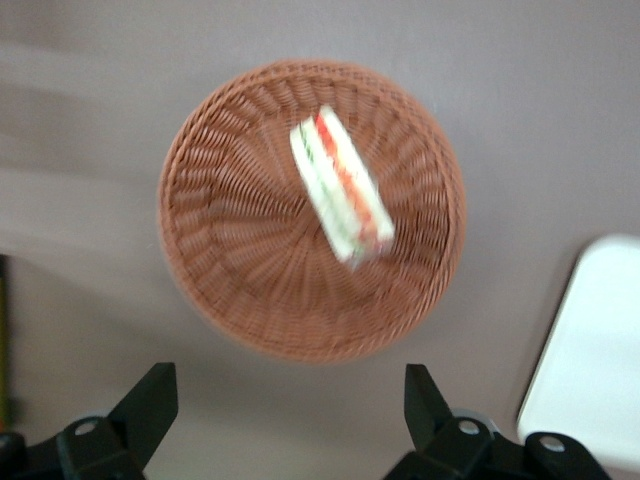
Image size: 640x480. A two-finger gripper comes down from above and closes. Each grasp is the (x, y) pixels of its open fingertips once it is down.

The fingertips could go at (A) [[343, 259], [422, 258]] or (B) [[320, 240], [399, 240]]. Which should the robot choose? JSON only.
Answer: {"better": "B", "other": "slips"}

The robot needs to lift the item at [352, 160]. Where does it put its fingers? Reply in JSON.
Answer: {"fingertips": [[307, 232], [396, 187]]}

